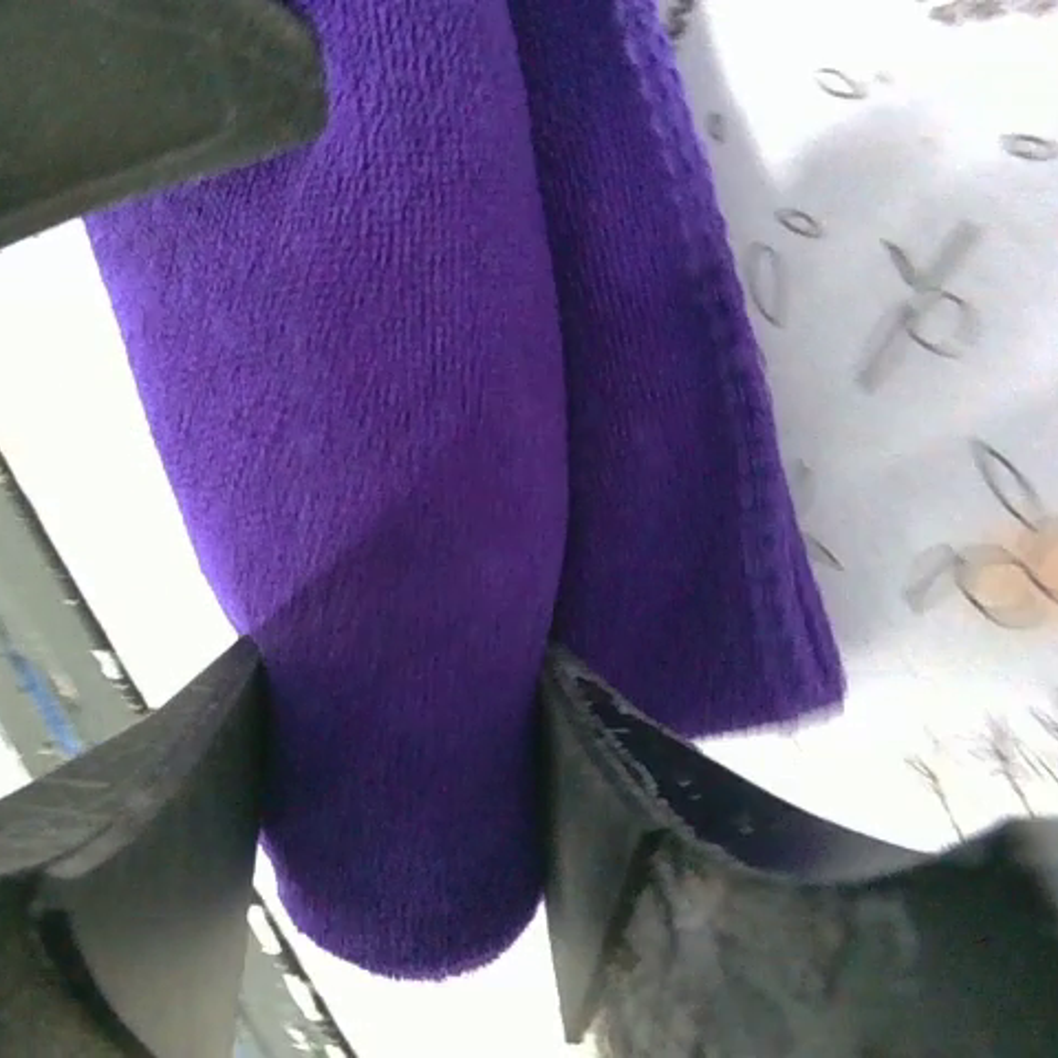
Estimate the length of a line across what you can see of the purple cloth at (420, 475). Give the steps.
Actual size ≈ 7.9 cm
Endpoints: (195, 540), (758, 378)
Apparent size = sqrt((758 - 195)^2 + (540 - 378)^2) = 586 px
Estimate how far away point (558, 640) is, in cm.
14.0
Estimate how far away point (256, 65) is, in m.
0.104
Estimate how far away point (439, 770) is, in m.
0.127
